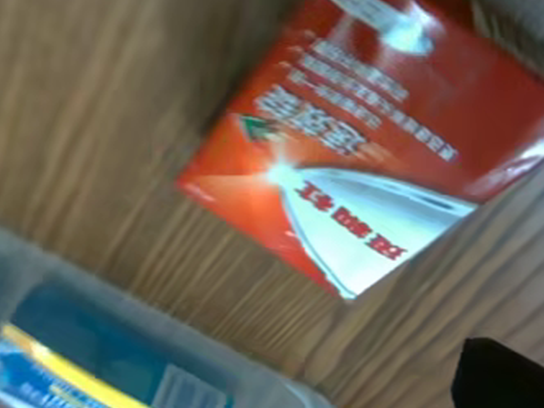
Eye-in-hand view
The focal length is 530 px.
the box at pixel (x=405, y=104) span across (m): 0.068
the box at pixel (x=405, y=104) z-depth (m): 0.130
